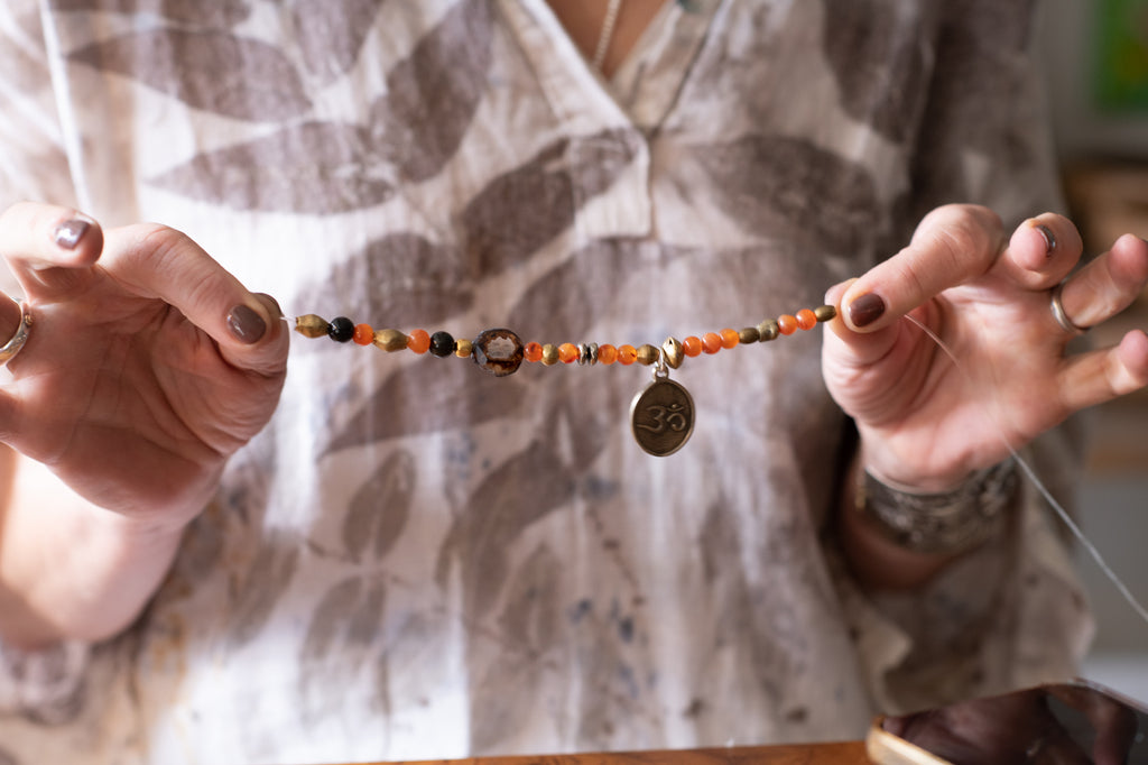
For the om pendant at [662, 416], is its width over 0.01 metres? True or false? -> True.
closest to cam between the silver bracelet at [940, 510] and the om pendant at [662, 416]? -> Pretty sure it's the om pendant.
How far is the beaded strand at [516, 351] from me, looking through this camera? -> Roughly 40.0 centimetres from the viewpoint.
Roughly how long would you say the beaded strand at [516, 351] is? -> 17.6 centimetres, roughly.
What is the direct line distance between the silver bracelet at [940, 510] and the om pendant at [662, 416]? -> It comes to 15.4 centimetres.
